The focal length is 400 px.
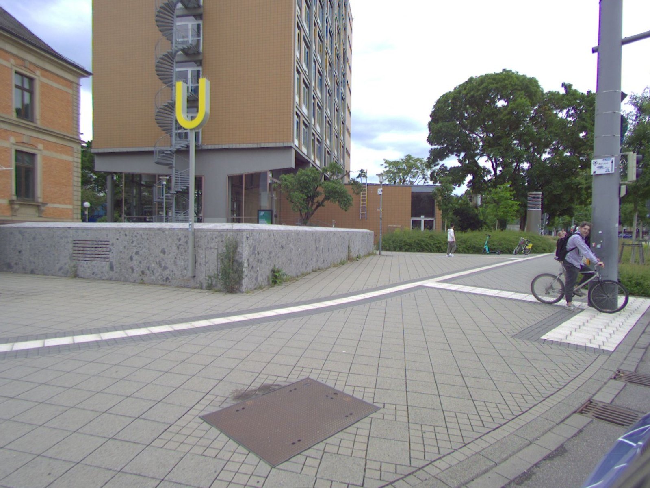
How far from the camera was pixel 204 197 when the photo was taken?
1283 inches

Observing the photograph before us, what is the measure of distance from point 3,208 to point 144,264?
1676 centimetres

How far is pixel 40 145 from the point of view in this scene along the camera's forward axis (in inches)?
879

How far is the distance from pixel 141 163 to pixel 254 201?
33.0 feet

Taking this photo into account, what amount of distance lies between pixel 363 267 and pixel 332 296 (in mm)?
5776

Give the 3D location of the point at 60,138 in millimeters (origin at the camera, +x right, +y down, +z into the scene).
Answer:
(-15984, -6152, 23619)

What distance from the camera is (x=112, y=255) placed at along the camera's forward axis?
9.57m

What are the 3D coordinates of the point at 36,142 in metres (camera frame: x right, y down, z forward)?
(-16.34, -5.52, 22.09)

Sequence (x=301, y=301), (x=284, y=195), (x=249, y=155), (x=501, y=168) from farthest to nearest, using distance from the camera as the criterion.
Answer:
(x=501, y=168) → (x=249, y=155) → (x=284, y=195) → (x=301, y=301)

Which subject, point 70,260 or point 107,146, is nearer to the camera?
point 70,260

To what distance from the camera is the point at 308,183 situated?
2951 centimetres

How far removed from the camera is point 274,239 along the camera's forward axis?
32.6 ft

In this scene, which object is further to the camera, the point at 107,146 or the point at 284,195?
the point at 107,146

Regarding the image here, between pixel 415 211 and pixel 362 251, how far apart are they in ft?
72.8

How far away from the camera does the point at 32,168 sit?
22090mm

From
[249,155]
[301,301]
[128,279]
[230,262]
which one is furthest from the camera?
[249,155]

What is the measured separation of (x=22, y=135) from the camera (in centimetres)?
2121

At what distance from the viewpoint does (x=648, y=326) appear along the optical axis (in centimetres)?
712

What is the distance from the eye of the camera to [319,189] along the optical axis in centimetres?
3482

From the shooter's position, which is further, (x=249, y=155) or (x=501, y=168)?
(x=501, y=168)

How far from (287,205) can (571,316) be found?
2891 centimetres

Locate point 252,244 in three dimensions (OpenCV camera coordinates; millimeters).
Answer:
(-1598, 8, 8799)

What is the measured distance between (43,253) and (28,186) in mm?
15861
